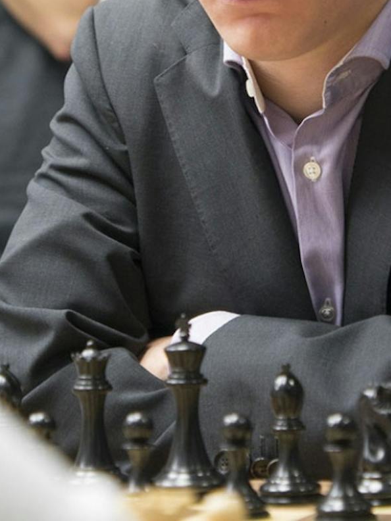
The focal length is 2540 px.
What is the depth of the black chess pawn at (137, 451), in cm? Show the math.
Edges: (137, 411), (137, 490)
True size ~ 3.9 cm
Size in the image = 490 - 411 = 79 px
Depth = focal length * true size / size in the image = 2540 * 3.9 / 79 = 125.4 cm
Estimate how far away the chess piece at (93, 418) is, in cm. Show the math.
Edges: (88, 341), (103, 474)
True size ~ 6.8 cm
Size in the image = sqrt((103 - 88)**2 + (474 - 341)**2) = 134 px
Depth = focal length * true size / size in the image = 2540 * 6.8 / 134 = 128.9 cm
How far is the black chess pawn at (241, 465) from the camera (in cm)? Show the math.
Edges: (231, 413), (251, 518)
True size ~ 5.1 cm
Size in the image = sqrt((251 - 231)**2 + (518 - 413)**2) = 107 px
Depth = focal length * true size / size in the image = 2540 * 5.1 / 107 = 121.1 cm
